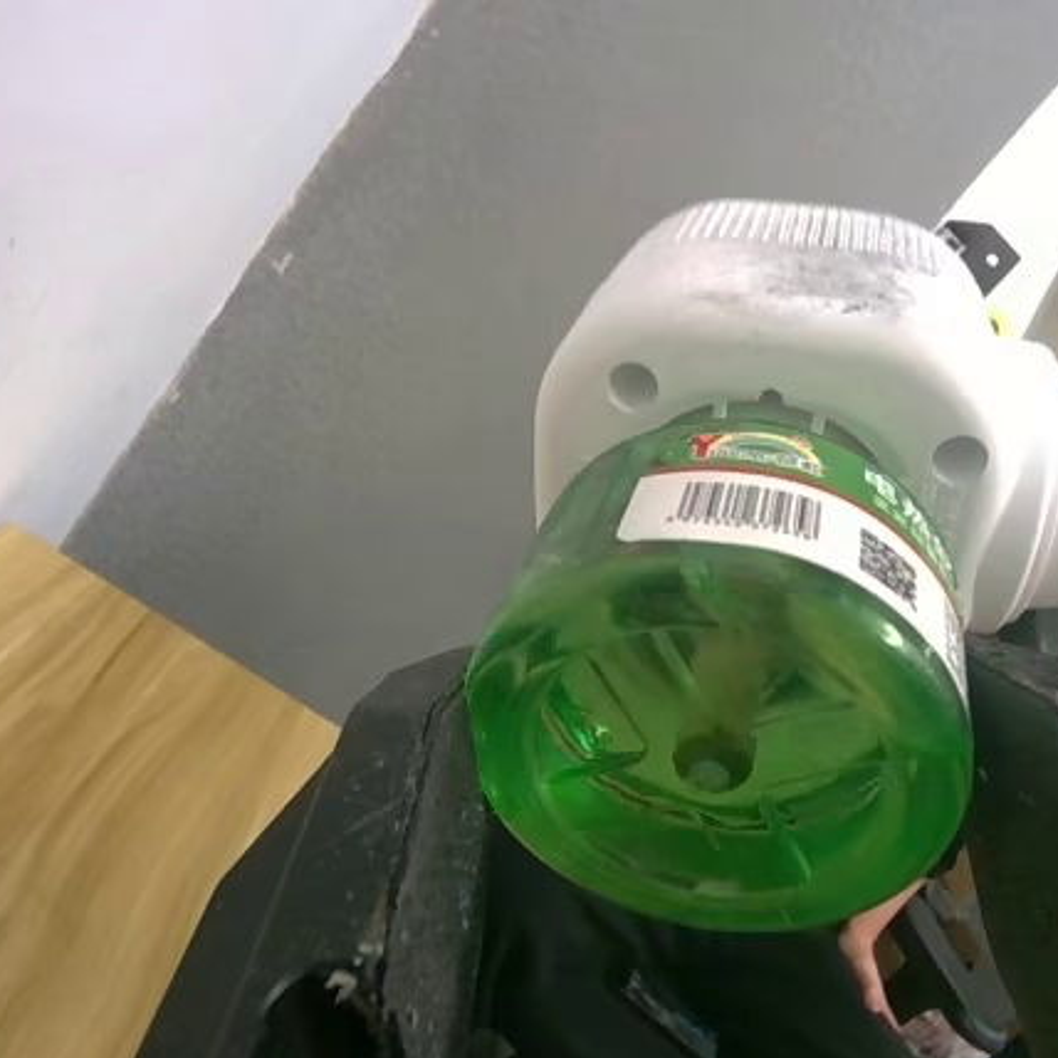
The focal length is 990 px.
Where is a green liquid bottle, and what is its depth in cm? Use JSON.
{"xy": [715, 690], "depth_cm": 8.4}
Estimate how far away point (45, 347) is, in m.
0.43
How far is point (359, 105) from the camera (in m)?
0.64
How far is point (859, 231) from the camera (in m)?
0.13
